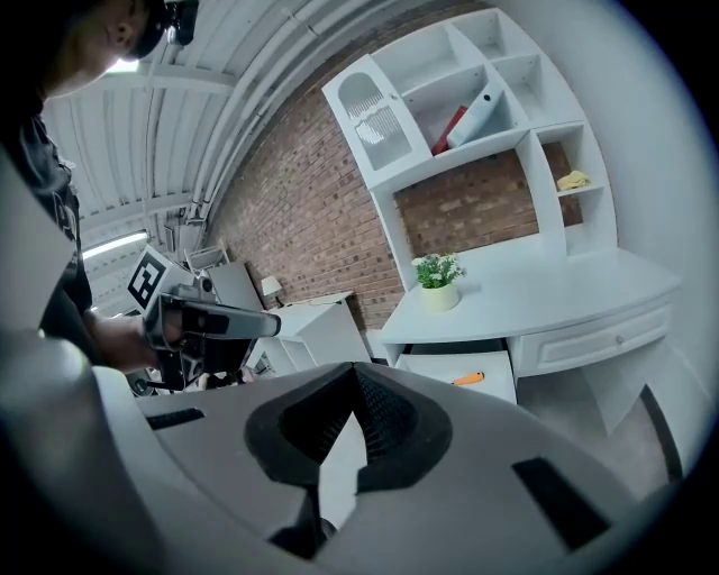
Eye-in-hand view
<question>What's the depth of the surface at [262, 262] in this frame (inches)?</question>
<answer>Around 75.8 inches.</answer>
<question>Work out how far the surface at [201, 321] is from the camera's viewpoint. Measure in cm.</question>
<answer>I'd estimate 13.6 centimeters.</answer>
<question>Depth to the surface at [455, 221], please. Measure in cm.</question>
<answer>Around 83.0 centimeters.</answer>
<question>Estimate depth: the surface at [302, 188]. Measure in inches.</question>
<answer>I'd estimate 49.3 inches.</answer>
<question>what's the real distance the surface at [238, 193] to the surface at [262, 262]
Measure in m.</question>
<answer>They're about 0.955 meters apart.</answer>
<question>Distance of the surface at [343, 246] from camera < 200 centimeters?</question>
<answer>Yes.</answer>
